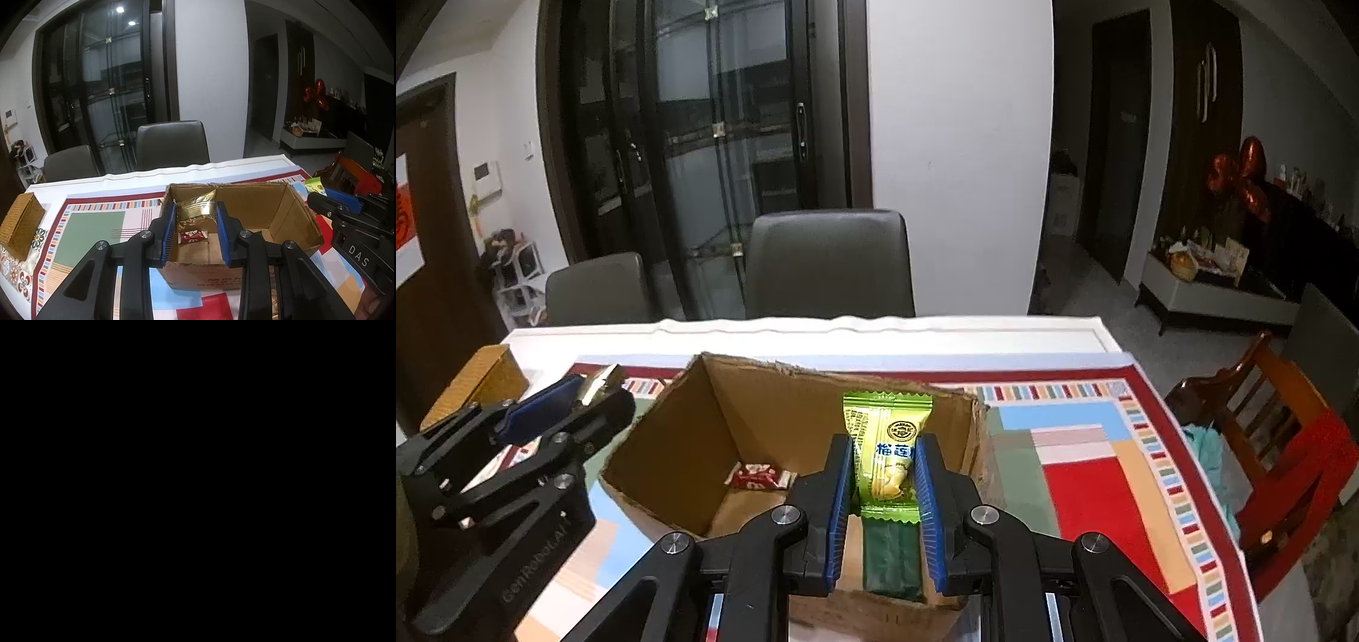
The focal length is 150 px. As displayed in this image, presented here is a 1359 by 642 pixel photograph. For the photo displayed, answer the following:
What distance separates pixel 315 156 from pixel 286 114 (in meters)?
0.959

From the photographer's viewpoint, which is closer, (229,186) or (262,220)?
(229,186)

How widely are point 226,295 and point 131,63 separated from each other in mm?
1483

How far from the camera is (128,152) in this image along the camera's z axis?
141.4cm

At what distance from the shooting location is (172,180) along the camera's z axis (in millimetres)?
531

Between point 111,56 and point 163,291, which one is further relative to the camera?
point 111,56

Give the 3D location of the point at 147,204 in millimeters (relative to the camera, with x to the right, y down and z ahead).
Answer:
(-142, 111, 427)

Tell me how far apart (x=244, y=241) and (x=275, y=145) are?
280.6cm

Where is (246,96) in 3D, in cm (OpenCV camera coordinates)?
(43.9, -61.3, 115.5)

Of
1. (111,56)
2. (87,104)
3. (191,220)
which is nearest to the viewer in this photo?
(191,220)

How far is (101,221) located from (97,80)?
50.20 inches

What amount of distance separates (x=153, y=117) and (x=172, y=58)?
54.8cm

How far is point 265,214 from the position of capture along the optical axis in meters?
0.297

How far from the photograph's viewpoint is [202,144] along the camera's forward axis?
80.3 cm

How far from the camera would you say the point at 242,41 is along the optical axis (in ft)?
2.886

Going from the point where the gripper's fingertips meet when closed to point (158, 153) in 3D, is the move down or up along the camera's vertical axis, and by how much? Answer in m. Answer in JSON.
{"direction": "up", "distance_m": 0.110}

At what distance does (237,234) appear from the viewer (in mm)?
77

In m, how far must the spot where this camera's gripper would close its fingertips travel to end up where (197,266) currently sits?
0.075

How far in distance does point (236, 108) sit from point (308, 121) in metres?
1.781

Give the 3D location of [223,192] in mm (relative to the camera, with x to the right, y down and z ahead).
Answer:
(51, 45, 267)

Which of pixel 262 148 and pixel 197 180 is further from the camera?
pixel 262 148

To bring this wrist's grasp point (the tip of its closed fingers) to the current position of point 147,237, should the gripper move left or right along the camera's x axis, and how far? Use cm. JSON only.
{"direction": "left", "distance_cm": 2.5}

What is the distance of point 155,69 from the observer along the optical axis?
1033 mm

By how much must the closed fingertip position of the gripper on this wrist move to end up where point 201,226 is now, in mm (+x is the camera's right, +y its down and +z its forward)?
(15, 98, 190)

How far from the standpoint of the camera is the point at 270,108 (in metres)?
2.476

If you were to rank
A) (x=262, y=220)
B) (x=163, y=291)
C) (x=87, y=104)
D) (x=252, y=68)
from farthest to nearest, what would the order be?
(x=252, y=68) → (x=87, y=104) → (x=262, y=220) → (x=163, y=291)

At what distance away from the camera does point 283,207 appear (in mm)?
266
